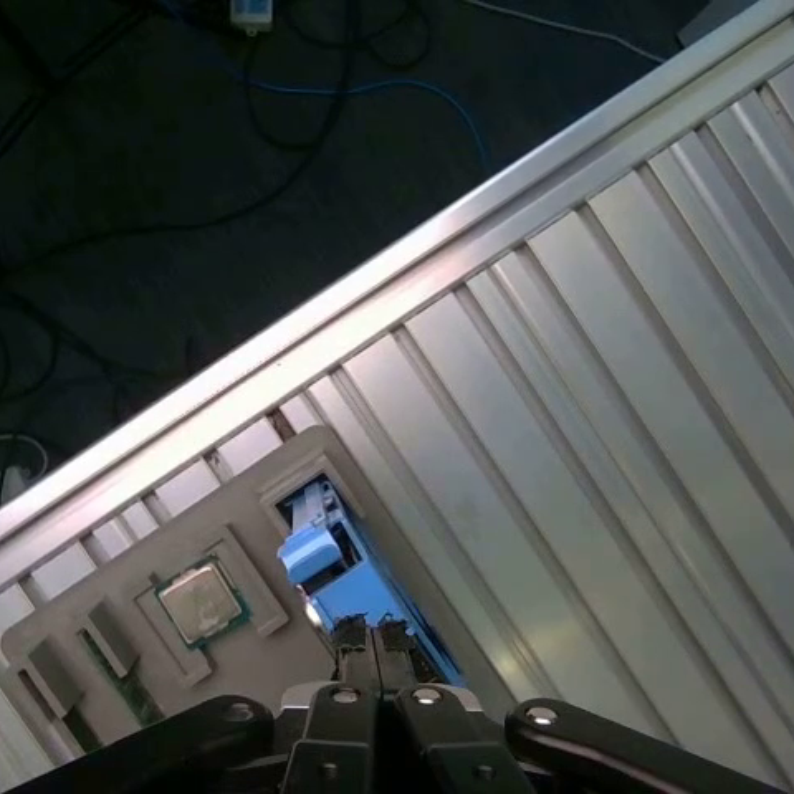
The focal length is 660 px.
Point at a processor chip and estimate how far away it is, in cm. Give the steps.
Pixel: (200, 602)
Edges: (183, 574), (218, 633)
Apparent span = sqrt((218 - 183)^2 + (633 - 574)^2) = 69 px
Physical span ≈ 3.5 cm
Distance = focal length * physical span / apparent span = 660 * 3.5 / 69 = 33.5 cm
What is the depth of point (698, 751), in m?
0.354
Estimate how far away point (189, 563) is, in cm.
33.5
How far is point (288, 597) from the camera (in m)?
0.335
